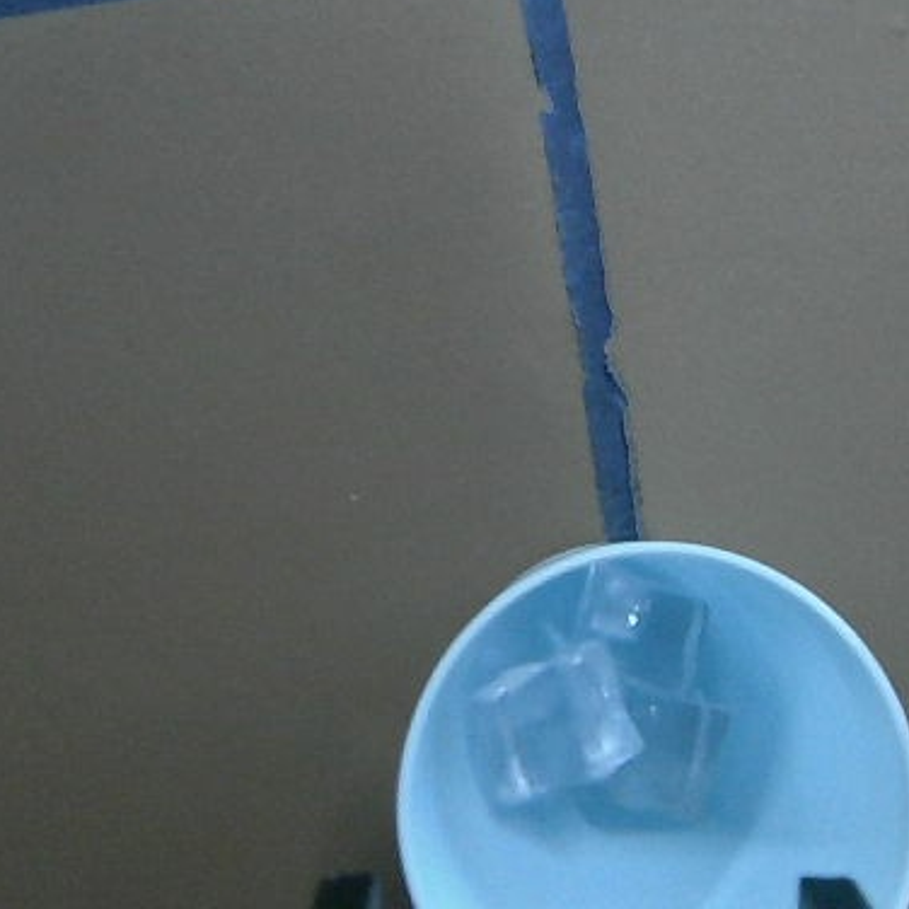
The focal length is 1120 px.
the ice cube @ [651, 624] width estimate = 0.026 m
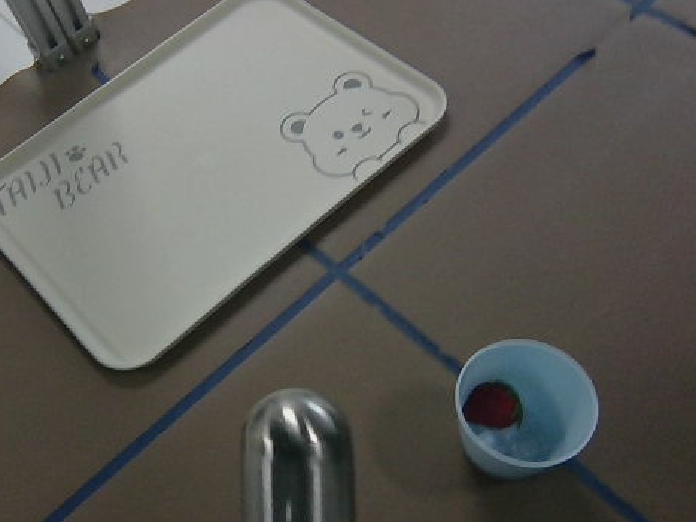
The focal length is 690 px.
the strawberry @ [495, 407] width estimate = 0.038 m
